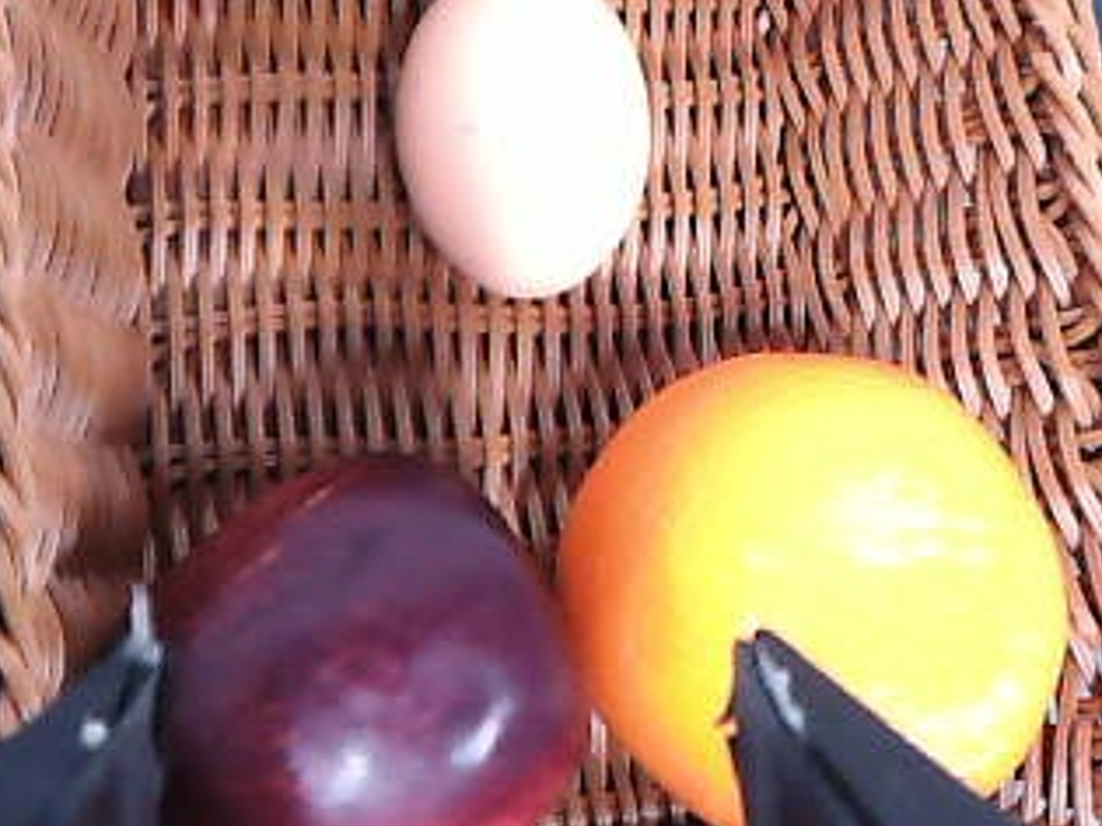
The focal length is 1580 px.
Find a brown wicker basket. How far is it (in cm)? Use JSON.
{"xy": [187, 302], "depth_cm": 27.4}
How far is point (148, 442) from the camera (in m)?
0.265
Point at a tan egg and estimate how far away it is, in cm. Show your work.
Pixel: (519, 110)
Opposite edges: (397, 127), (648, 127)
Apparent size = 648 - 397 = 251 px
Actual size ≈ 4.3 cm
Distance from the camera = focal length * actual size / apparent size = 1580 * 4.3 / 251 = 27.1 cm
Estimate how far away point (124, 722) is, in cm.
11.0
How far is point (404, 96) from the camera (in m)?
0.270
